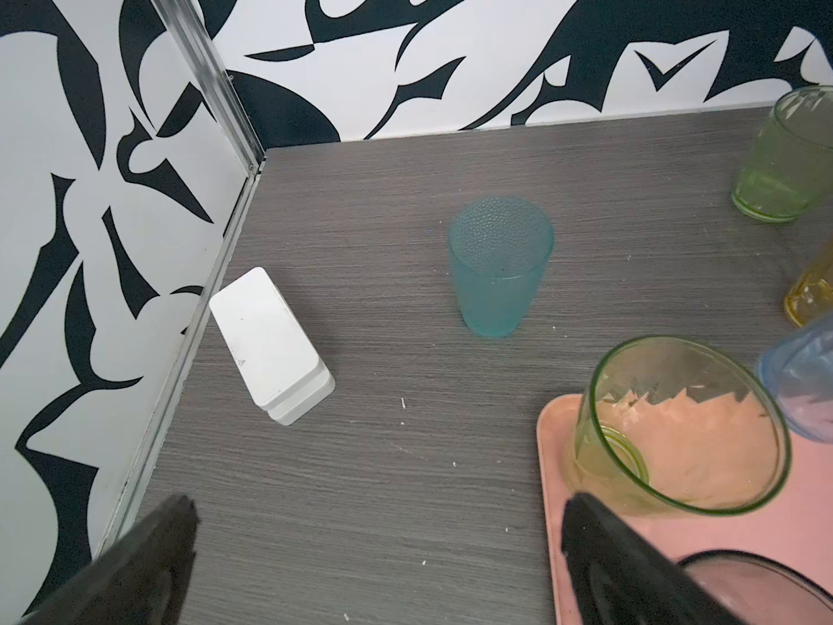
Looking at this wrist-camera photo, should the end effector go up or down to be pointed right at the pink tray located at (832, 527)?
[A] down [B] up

[A] down

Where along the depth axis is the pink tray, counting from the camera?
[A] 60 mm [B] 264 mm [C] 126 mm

[B] 264 mm

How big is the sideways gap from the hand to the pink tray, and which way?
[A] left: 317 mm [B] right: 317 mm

[B] right: 317 mm

